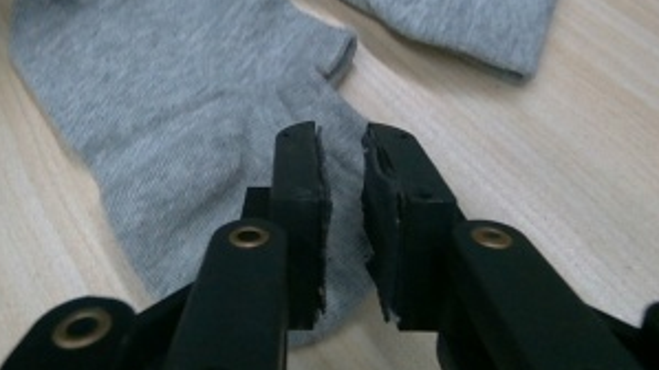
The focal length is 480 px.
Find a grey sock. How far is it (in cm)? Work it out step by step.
Location: (175, 62)
Opposite edges: (103, 196), (354, 49)
Apparent size = sqrt((354 - 103)**2 + (196 - 49)**2) = 291 px
Physical size ~ 8.0 cm
Distance = focal length * physical size / apparent size = 480 * 8.0 / 291 = 13.2 cm
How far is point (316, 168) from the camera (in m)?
0.080
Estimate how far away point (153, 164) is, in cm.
12.4
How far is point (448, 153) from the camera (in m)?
0.129
